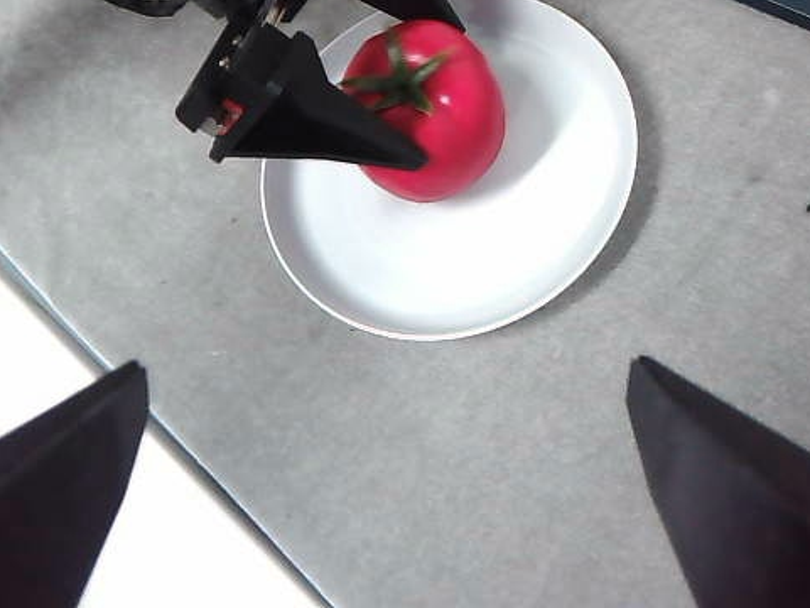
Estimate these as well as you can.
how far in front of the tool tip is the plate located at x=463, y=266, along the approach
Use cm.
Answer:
21.8 cm
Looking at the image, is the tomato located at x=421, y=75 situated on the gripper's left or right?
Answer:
right
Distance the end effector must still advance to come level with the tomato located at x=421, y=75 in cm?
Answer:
21.1 cm
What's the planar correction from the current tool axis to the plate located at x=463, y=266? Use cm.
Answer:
right: 3.5 cm; down: 8.6 cm
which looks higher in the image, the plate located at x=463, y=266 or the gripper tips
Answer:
the plate located at x=463, y=266
